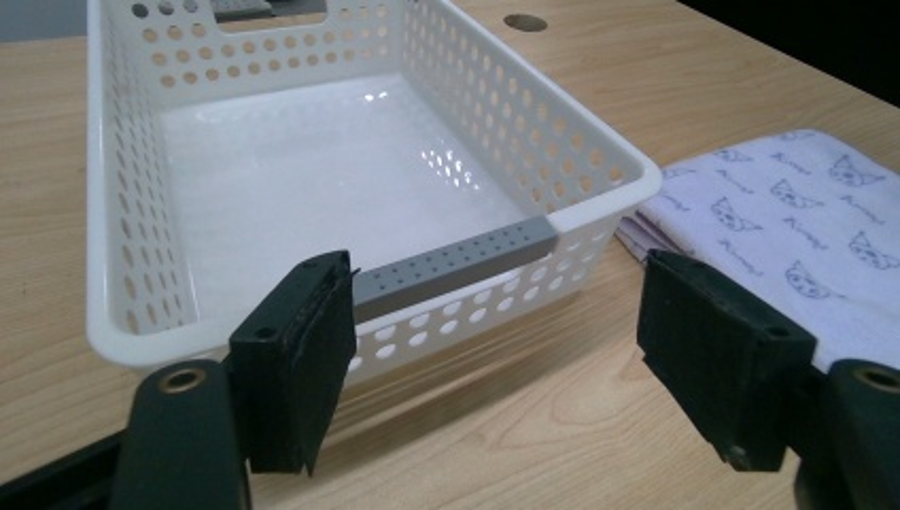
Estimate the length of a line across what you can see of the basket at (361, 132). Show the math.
Physical span ~ 21.1 cm
Edges: (88, 192), (654, 192)
Span in the image = 654 - 88 = 566 px
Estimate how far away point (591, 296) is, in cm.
25.2
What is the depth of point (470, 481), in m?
0.18
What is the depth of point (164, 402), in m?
0.06
